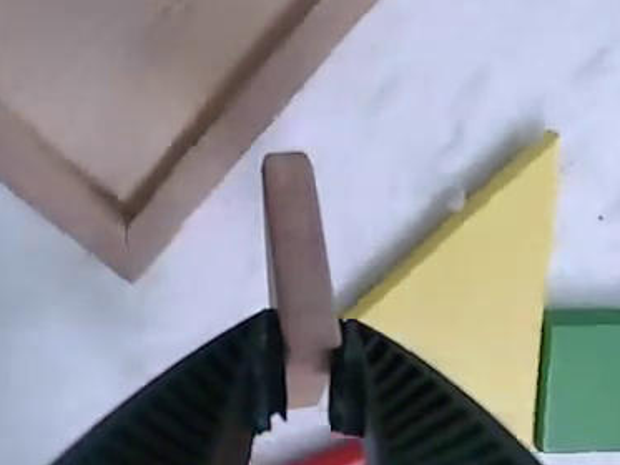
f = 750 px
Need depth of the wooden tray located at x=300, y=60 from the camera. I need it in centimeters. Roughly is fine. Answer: 16 cm
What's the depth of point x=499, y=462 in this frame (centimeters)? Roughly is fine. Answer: 9 cm
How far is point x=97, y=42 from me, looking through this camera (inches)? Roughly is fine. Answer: 6 in
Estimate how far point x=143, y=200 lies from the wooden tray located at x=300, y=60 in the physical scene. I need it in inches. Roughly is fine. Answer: 2 in
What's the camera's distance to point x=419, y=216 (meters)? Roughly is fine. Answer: 0.17 m
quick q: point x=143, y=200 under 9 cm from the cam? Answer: nope
